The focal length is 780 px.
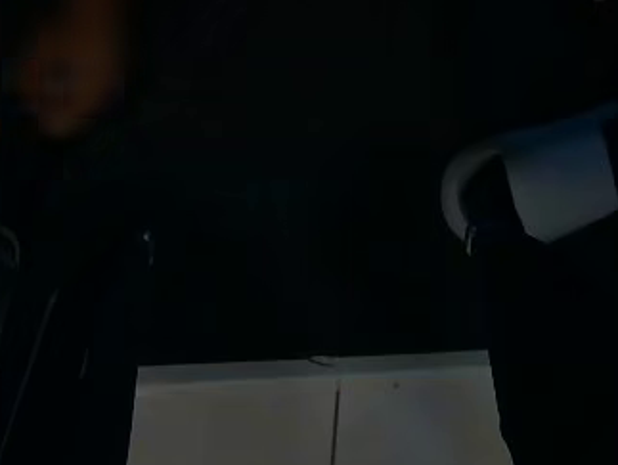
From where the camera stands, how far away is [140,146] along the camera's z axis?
0.63m

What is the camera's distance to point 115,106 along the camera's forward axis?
617 millimetres

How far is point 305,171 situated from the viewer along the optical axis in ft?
2.24

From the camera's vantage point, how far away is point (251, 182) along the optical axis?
67.0 cm

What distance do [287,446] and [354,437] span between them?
0.07 metres

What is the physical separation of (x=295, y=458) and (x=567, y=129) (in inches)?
15.93

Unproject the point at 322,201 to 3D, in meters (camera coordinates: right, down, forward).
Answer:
(0.011, -0.029, 0.693)

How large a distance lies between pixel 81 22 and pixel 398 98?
28.8 centimetres

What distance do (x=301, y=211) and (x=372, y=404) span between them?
0.21m

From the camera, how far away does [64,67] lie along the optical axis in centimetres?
60.0

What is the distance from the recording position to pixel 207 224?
66.3 cm

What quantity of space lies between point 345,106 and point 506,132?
16.8 cm

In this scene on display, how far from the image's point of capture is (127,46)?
612 mm

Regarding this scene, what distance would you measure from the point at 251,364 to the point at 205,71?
268 millimetres

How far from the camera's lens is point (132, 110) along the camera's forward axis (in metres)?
0.62

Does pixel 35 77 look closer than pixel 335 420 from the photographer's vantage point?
Yes

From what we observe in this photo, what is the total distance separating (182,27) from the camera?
62.2 cm

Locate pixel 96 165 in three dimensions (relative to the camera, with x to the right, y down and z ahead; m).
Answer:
(-0.175, -0.055, 0.620)

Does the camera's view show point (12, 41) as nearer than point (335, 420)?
Yes

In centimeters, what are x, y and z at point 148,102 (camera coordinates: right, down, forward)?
(-13.4, -10.8, 62.4)
